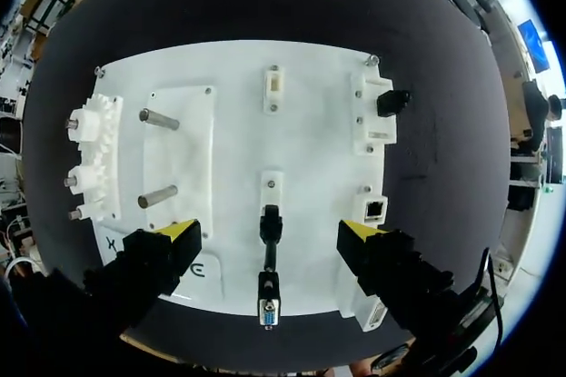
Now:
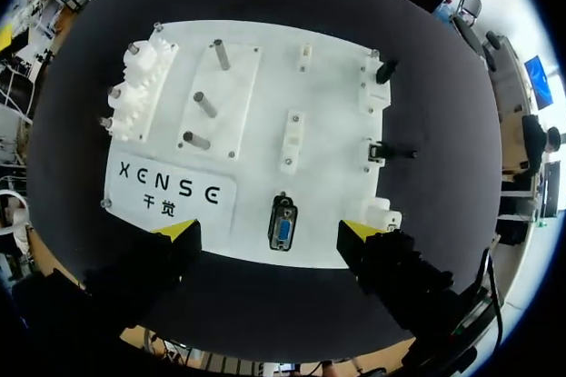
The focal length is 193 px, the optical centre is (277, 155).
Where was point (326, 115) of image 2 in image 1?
[311, 169]
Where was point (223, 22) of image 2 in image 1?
[167, 52]
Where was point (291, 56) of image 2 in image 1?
[255, 91]
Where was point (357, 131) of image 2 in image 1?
[353, 177]
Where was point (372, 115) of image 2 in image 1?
[372, 155]
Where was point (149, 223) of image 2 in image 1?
hidden
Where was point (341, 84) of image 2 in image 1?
[328, 120]
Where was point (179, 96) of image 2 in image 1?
[136, 167]
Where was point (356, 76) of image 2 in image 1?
[349, 101]
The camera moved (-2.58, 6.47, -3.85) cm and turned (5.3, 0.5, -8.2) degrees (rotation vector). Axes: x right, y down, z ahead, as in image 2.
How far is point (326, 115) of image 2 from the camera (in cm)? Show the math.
In image 1: (311, 169)
Lens distortion: small
Corrected for the turn = (311, 169) rotated by (-5.3, -0.5, 8.2) degrees = (306, 192)
Disparity in y = 192 - 115 = 77 px
Pixels from centre = 192 - 155 = 37 px
Depth = (focal length * move down - pixels from centre * move ahead) / disparity = (193 * 6.47 - 37 * (-3.85)) / 77 = (1248.71 - (-142.45)) / 77 = 1391.16 / 77 = 18.1 cm
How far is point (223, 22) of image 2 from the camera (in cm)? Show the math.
In image 1: (167, 52)
Lens distortion: too large to triangulate
Depth by eye ~ 18.3 cm
